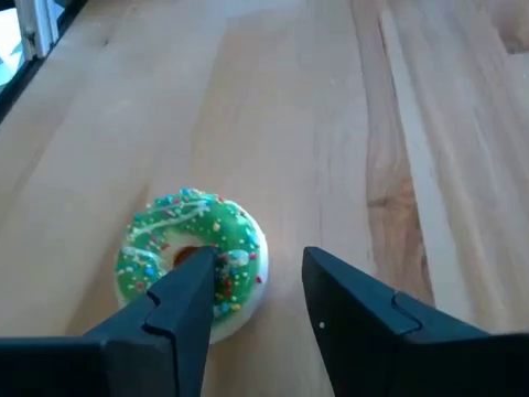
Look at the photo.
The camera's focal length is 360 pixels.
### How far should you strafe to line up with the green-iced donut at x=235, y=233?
Left 0.9 centimeters.

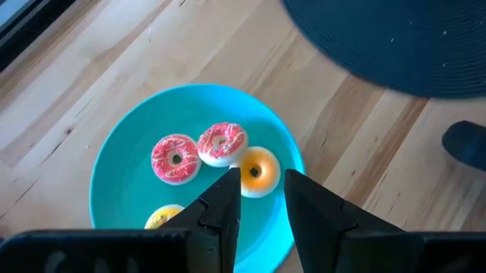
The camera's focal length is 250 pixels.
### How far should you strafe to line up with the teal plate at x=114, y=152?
Left 14.5 centimeters.

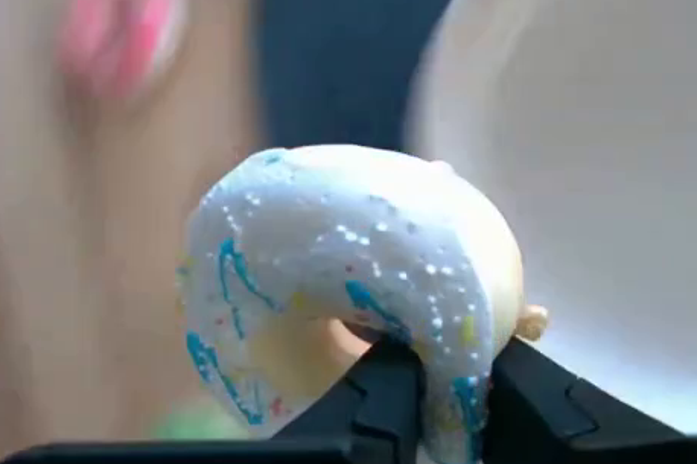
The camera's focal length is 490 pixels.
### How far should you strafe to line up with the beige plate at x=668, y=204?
Right 8.9 centimeters.

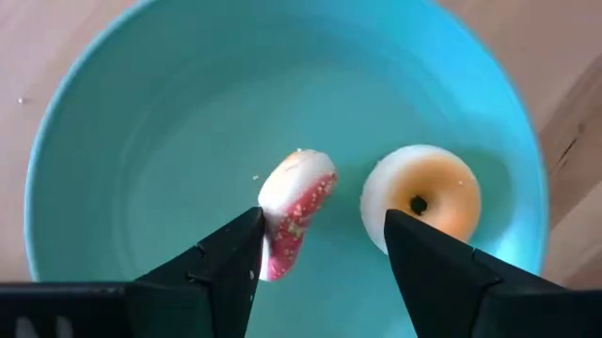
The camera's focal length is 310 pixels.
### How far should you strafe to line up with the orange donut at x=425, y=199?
Right 4.3 centimeters.

